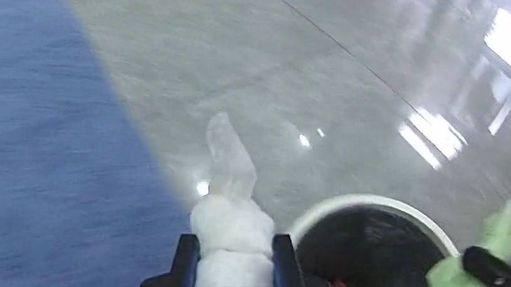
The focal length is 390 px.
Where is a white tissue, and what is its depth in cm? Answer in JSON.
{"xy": [230, 274], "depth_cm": 10.4}
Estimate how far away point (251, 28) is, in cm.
109.6
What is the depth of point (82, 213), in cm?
18.7
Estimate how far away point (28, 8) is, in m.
0.30
